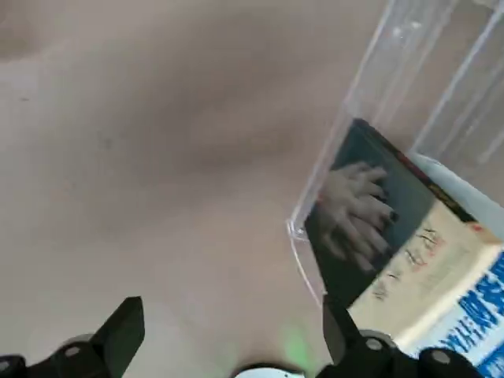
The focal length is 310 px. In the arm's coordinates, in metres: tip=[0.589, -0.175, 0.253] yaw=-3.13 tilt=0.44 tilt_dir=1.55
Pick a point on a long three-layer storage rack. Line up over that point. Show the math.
Long three-layer storage rack: pixel (429, 74)
Spot straight below the gripper: (249, 128)
Error right in the image: about 0.196 m
Error up in the image: about 0.062 m
Image right, in the arm's axes = (cos(yaw), sin(yaw)) = (cos(-3.13), sin(-3.13)) = (-1.000, -0.012)
Image up, in the arm's axes = (-sin(yaw), cos(yaw)) = (0.012, -1.000)
Move = error right * image right + error up * image up = 0.196 * (-1.000, -0.012) + 0.062 * (0.012, -1.000) = (-0.195, -0.064) m
New position = tip + move = (0.589, -0.175) + (-0.195, -0.064) = (0.394, -0.239) m
Distance to move = sqrt((-0.195)^2 + (-0.064)^2) = 0.205 m
Lined up already (within 0.02 m)? 0.205 >= 0.02, so no
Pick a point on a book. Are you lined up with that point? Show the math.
Book: pixel (371, 227)
Spot straight below the gripper: (249, 128)
Error right in the image: about 0.121 m
Error up in the image: about -0.059 m
Image right, in the arm's axes = (cos(yaw), sin(yaw)) = (cos(-3.13), sin(-3.13)) = (-1.000, -0.012)
Image up, in the arm's axes = (-sin(yaw), cos(yaw)) = (0.012, -1.000)
Move = error right * image right + error up * image up = 0.121 * (-1.000, -0.012) + (-0.059) * (0.012, -1.000) = (-0.122, 0.058) m
New position = tip + move = (0.589, -0.175) + (-0.122, 0.058) = (0.467, -0.117) m
Distance to move = sqrt((-0.122)^2 + 0.058^2) = 0.135 m
Lined up (within 0.02 m)? 0.135 >= 0.02, so no
